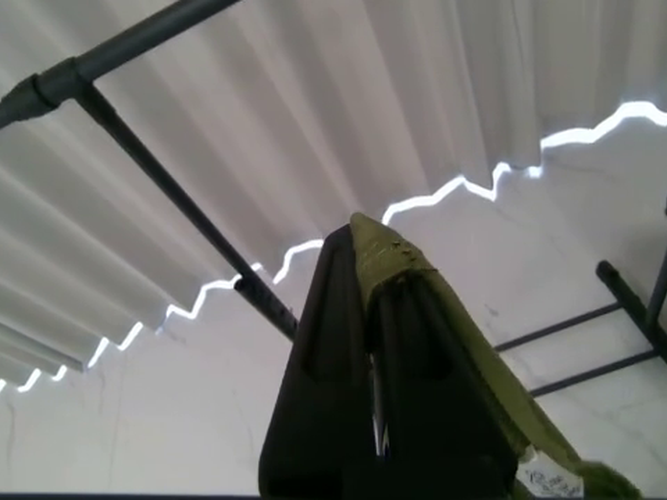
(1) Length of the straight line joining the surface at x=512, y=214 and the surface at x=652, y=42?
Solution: ~0.6 metres
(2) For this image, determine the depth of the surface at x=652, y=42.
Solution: ~1.3 metres
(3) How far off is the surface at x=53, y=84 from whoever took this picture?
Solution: ~0.4 metres
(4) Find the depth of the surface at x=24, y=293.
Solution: ~1.5 metres
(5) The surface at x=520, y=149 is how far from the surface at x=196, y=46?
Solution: ~1.0 metres
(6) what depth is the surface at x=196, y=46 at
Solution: ~1.1 metres
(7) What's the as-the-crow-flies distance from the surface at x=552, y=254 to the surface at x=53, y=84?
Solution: ~1.3 metres
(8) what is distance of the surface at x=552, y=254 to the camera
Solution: ~1.4 metres
